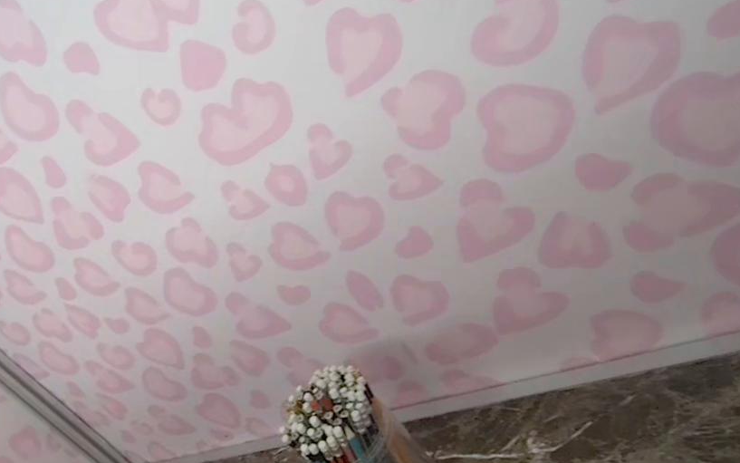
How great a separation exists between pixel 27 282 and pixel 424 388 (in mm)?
532

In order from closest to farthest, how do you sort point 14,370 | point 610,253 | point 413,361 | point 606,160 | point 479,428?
point 606,160 → point 610,253 → point 479,428 → point 413,361 → point 14,370

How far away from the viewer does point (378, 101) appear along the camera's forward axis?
55.3 centimetres

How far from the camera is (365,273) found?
2.160 ft

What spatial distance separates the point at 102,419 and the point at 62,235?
14.74 inches

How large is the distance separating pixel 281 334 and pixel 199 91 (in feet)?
0.959

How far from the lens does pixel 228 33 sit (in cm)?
53.2

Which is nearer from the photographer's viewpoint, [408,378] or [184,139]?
[184,139]

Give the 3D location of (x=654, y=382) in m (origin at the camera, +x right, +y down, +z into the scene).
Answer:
(0.237, 0.130, 0.614)

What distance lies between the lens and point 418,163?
58.0cm

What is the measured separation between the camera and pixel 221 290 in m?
0.702

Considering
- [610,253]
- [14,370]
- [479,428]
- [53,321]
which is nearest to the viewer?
[610,253]

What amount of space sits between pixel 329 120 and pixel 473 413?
329 millimetres

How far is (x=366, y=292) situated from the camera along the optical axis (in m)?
0.670

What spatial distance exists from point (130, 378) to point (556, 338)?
55.2cm

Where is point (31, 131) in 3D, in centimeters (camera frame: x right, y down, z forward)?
(-36.1, -10.6, 60.9)

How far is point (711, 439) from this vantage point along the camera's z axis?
55.2 cm

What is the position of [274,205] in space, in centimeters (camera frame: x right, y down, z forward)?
(-9.8, -2.4, 62.4)

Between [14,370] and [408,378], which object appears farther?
[14,370]

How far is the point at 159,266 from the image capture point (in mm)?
694

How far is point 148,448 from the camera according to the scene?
94.2 centimetres

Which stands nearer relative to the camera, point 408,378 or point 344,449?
point 344,449

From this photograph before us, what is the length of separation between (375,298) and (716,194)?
11.13 inches
